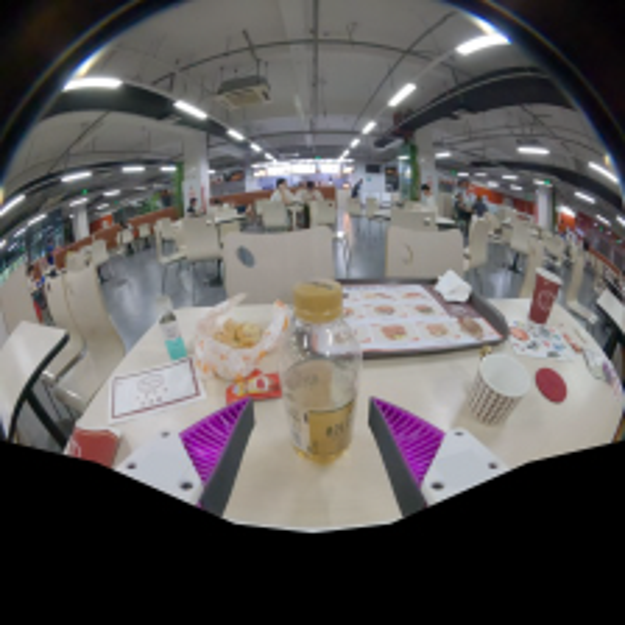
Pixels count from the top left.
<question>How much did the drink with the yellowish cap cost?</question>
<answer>I can't tell its price from the photo.</answer>
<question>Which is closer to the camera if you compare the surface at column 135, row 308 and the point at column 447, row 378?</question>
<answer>That's the point at column 447, row 378.</answer>
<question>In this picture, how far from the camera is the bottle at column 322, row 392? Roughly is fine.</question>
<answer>15 cm or so.</answer>
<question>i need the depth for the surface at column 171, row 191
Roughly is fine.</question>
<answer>I'd estimate 558 cm.</answer>
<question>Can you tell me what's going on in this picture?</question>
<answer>A gripper with purple-lined fingers is positioned around a drink bottle on a pale table in a large dining hall, with a tray, cups and food wrappers nearby.</answer>
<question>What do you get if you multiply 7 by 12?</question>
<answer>84</answer>
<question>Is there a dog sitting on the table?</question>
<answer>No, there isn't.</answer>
